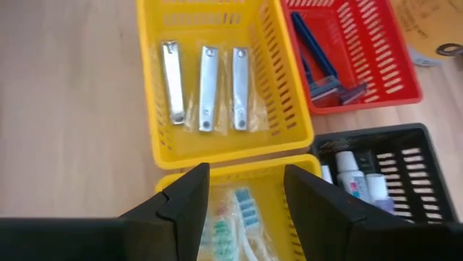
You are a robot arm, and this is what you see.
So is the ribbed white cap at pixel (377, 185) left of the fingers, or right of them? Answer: right
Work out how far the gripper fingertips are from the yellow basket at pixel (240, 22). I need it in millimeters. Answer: 182
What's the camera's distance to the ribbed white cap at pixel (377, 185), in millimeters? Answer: 207
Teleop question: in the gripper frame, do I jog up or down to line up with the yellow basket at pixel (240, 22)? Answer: up
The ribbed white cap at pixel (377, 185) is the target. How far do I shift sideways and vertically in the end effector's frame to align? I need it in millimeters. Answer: 120 right and 61 down
